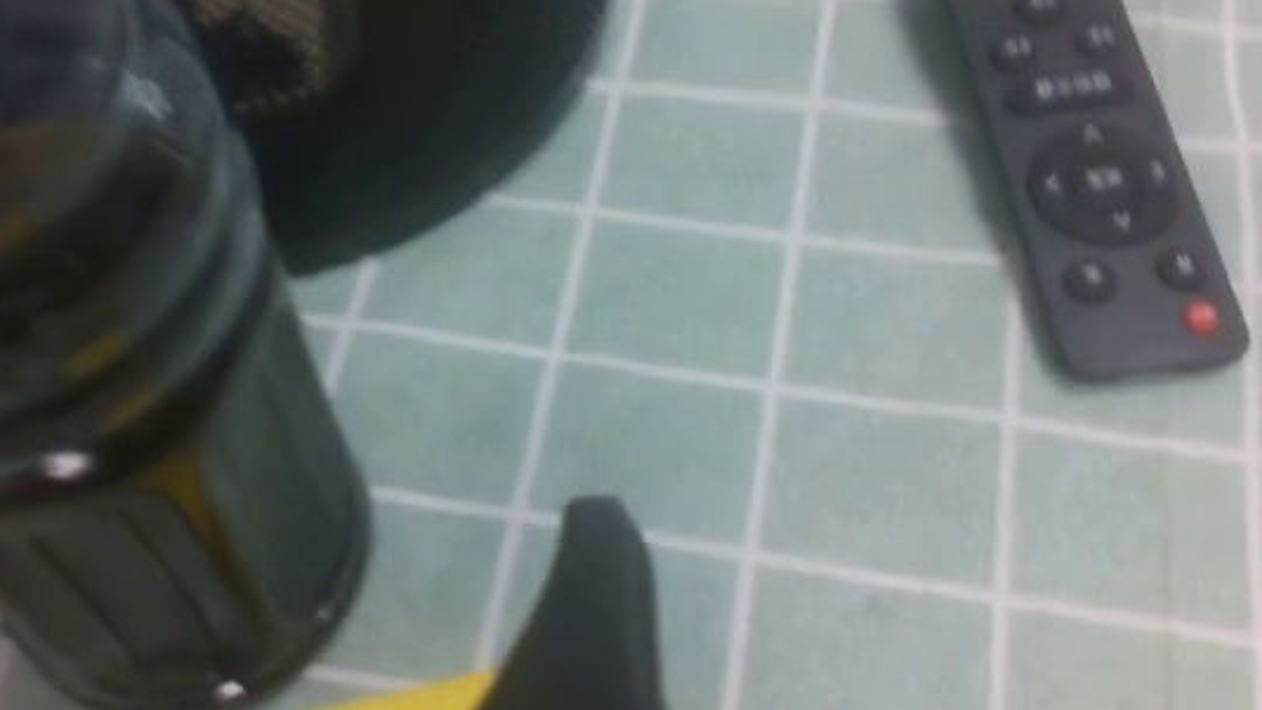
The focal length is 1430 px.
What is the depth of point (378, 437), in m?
0.33
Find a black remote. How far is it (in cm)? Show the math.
Location: (1124, 258)
Edge pixels: (991, 140), (1152, 79)
Span in the image = √((1152 − 991)² + (140 − 79)²) = 172 px
Real span ≈ 4.1 cm
Distance from the camera = focal length × real span / span in the image = 1430 × 4.1 / 172 = 34.1 cm
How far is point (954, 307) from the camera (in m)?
0.33
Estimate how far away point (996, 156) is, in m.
0.34
